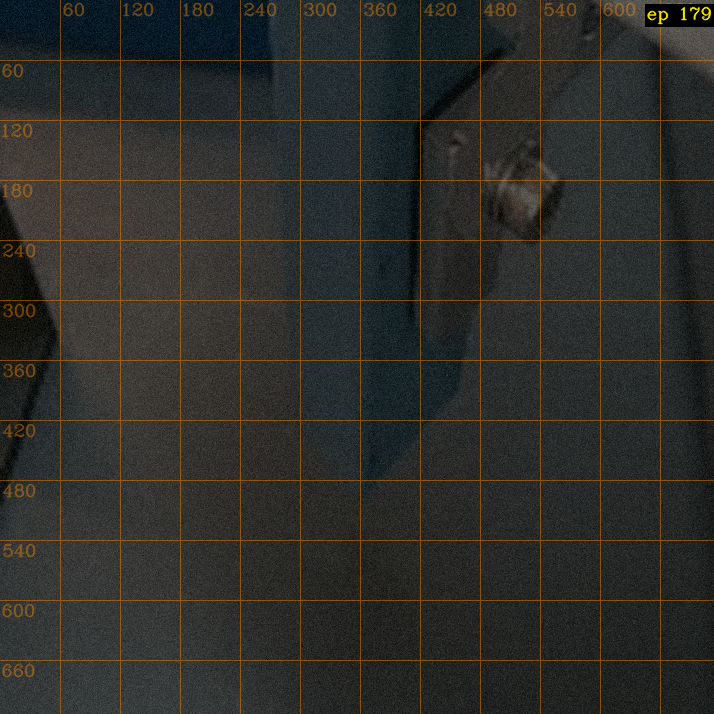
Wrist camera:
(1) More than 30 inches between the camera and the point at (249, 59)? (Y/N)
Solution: N.
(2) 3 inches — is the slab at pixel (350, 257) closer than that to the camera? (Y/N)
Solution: N.
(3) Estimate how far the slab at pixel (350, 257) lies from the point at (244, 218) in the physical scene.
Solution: They're about 7.0 inches apart.
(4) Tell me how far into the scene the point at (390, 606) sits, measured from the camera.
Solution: Close to 9.0 inches.
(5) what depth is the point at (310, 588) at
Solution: Estimated at 9.0 inches.
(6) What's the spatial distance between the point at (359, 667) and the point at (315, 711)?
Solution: I get 0.7 inches.
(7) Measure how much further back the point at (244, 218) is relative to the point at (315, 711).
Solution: By about 3.3 inches.
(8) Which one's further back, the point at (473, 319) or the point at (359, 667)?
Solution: I think the point at (473, 319).
